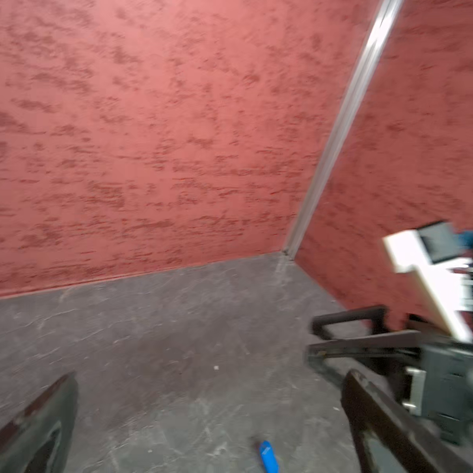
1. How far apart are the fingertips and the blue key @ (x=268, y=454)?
Roughly 39.1 centimetres
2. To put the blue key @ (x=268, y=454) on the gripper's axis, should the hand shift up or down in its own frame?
Down
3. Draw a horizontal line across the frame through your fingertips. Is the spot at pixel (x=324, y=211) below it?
No
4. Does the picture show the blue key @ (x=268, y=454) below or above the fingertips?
Below
